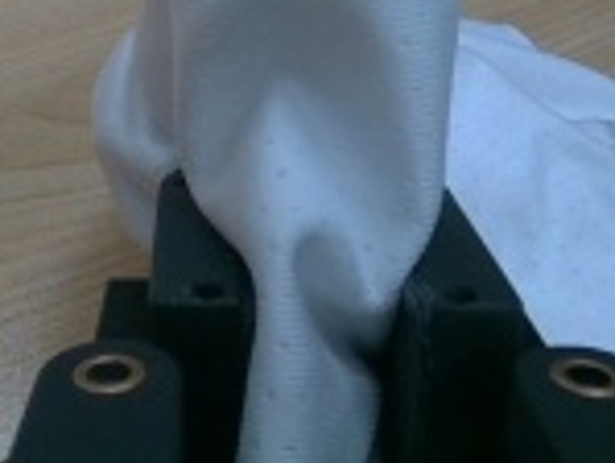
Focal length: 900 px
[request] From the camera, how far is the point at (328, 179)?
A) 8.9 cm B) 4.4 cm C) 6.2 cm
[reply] A
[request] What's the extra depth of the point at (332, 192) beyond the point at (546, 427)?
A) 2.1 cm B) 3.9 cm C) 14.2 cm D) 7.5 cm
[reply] A
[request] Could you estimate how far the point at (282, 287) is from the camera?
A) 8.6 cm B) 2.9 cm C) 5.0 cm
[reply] A
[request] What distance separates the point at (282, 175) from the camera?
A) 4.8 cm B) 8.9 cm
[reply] B
